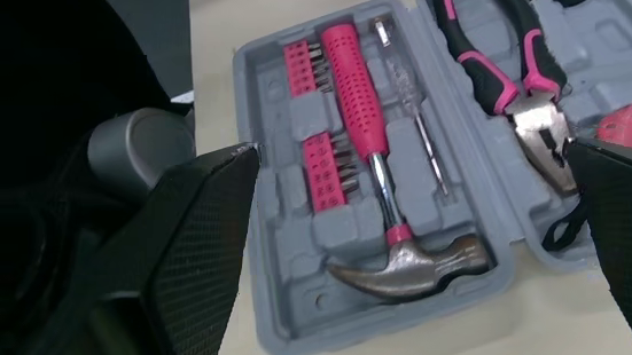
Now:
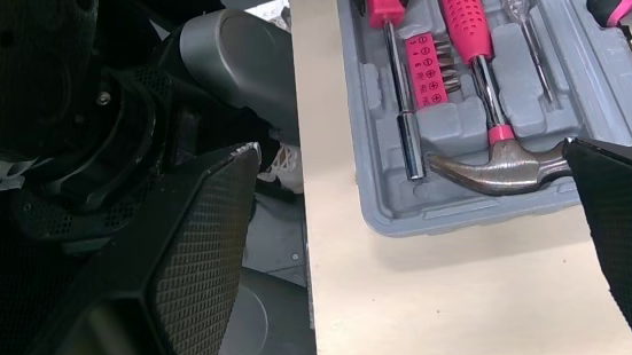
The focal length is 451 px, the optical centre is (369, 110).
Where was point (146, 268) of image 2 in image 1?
on the gripper
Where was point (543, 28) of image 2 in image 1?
[434, 120]
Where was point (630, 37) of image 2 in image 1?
[514, 125]
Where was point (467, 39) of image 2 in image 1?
[362, 136]
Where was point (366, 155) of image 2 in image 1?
[262, 269]
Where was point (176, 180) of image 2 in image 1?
on the gripper
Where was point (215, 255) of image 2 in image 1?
on the gripper
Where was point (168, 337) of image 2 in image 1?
on the gripper
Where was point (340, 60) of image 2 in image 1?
hidden
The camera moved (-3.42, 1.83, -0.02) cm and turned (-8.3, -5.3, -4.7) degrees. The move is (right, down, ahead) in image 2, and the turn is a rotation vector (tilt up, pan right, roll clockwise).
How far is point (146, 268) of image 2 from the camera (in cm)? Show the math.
Same point in image 1: it moves with the camera, so can't triangulate
Depth ≈ 5.7 cm
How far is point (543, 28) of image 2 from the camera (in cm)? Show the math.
Same point in image 1: (434, 120)
Lens distortion: small
Without the rotation = (434, 120) rotated by (8.3, 5.3, 4.7) degrees = (480, 61)
Parallax in x = 480 - 543 = -63 px
Pixels from centre = 480 - 369 = 111 px
Depth = (focal length * move right - pixels from centre * move ahead) / parallax = (451 * (-3.42) - 111 * (-0.02)) / (-63) = (-1542.42 - (-2.22)) / (-63) = -1540.2 / (-63) = 24.4 cm
